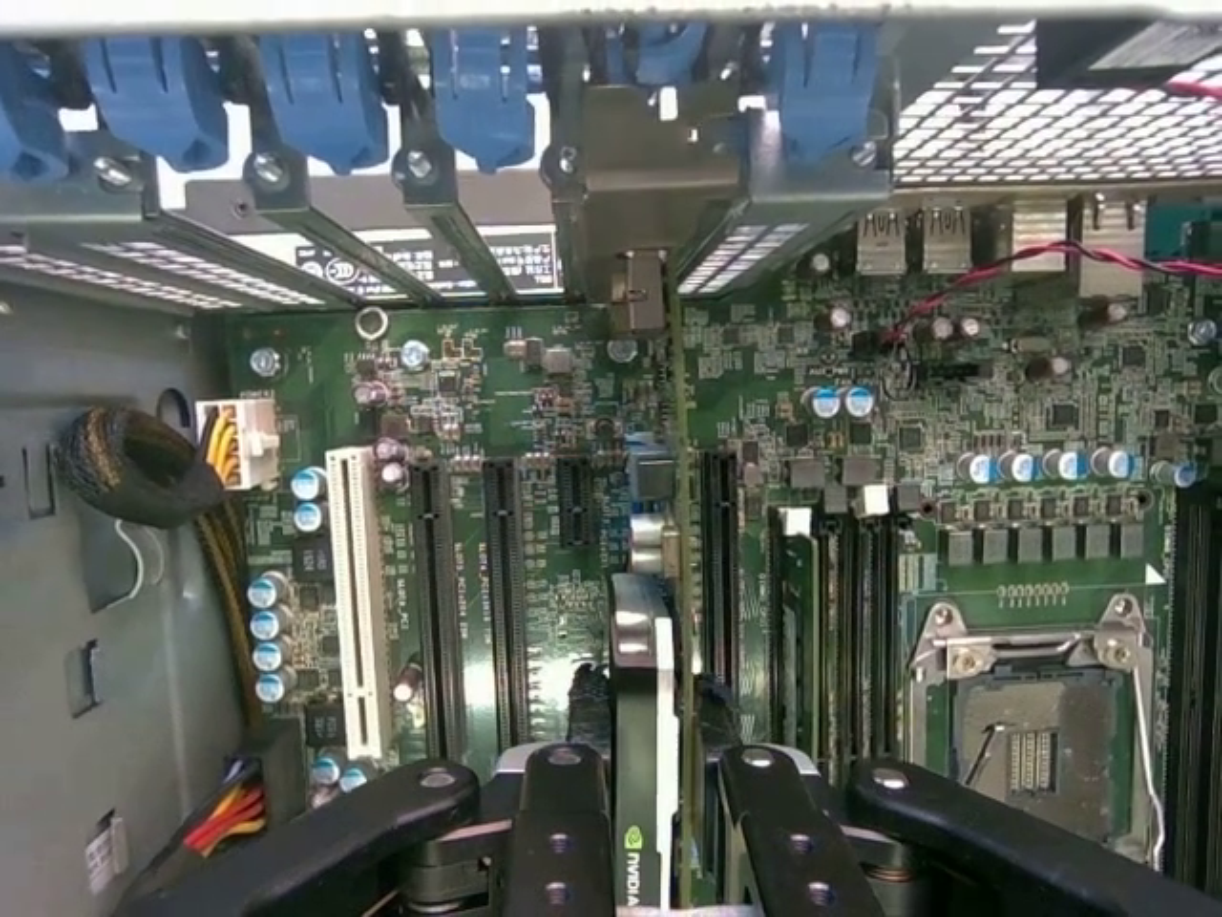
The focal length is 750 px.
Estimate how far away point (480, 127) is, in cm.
9.2
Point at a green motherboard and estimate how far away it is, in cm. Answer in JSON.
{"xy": [575, 446], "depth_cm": 21.5}
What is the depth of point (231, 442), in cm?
18.7
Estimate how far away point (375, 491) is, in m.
0.211
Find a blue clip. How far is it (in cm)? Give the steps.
Location: (327, 92)
Opposite edges: (274, 112), (376, 86)
Apparent span = sqrt((376 - 274)**2 + (112 - 86)**2) = 105 px
Real span ~ 1.2 cm
Distance from the camera = focal length * real span / apparent span = 750 * 1.2 / 105 = 8.6 cm
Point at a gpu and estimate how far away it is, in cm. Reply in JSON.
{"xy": [644, 713], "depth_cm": 13.2}
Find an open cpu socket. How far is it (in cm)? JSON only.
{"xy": [1032, 726], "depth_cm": 22.7}
